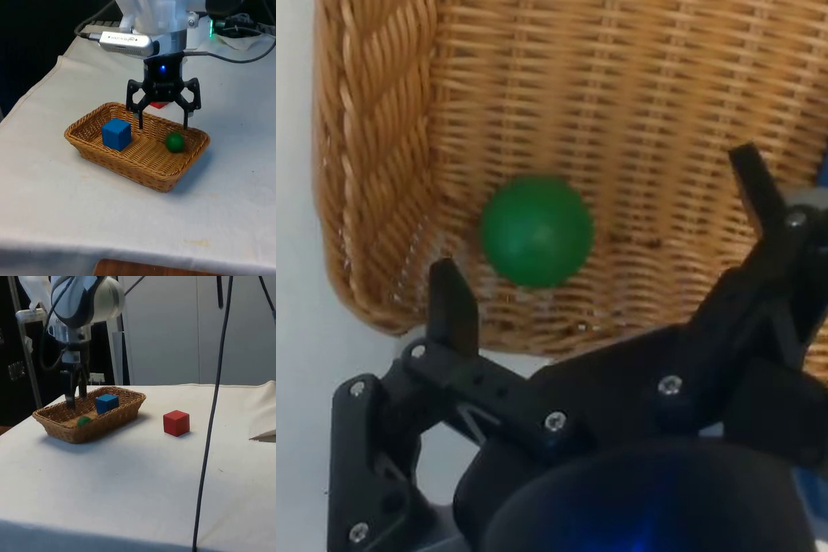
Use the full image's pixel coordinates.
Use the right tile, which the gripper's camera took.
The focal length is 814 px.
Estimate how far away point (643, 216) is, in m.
0.33
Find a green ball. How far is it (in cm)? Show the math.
Pixel: (536, 232)
Opposite edges: (496, 190), (577, 272)
Size in pixels = sqrt((577 - 496)^2 + (272 - 190)^2) = 115 px
Real size: about 4.5 cm
Distance = focal length * real size / size in pixels = 814 * 4.5 / 115 = 31.9 cm
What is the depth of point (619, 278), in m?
0.33
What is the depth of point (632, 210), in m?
0.33
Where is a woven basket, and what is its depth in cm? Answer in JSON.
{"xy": [365, 162], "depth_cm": 27.7}
